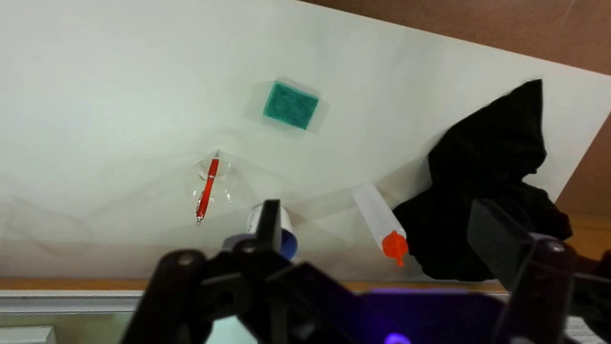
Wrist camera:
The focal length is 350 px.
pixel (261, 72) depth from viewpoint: 22.8 in
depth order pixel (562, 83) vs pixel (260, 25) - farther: pixel (562, 83)
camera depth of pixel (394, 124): 26.6 in
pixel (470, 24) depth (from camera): 54.6 in
